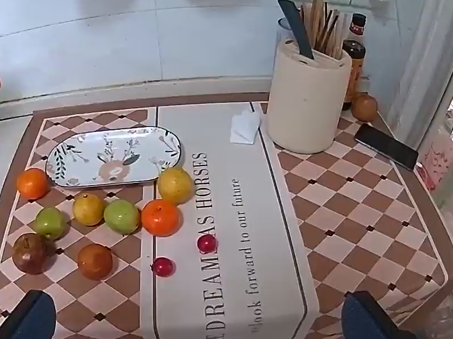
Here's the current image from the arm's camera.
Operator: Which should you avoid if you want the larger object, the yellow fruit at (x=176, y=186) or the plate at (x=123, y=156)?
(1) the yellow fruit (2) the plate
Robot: (1) the yellow fruit
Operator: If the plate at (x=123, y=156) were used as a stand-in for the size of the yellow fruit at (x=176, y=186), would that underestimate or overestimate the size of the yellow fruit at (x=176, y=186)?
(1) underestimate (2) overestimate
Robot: (2) overestimate
